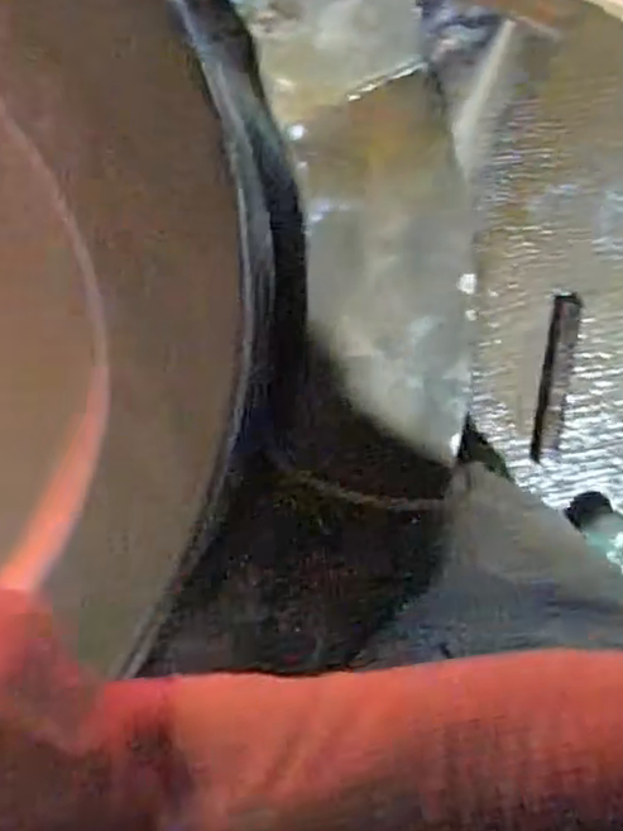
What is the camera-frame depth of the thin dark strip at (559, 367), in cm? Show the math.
Opposite edges: (568, 292), (539, 462)
Physical size across the line of sight ≈ 29.1 cm
Size in the image = sqrt((568 - 539)^2 + (462 - 292)^2) = 172 px
Focal length ≈ 830 px
Depth = focal length * physical size / size in the image = 830 * 29.1 / 172 = 140.4 cm
